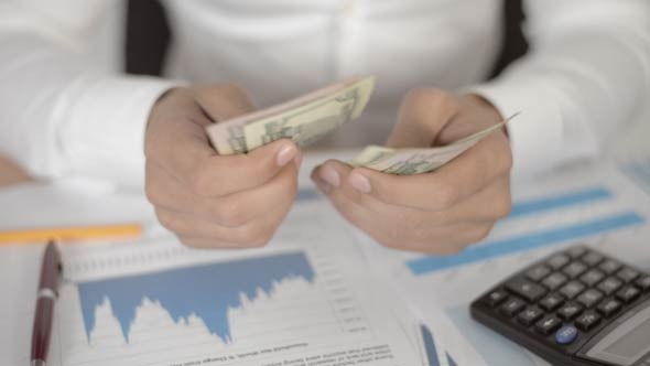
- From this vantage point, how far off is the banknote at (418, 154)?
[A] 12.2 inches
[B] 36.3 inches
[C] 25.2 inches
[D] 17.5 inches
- C
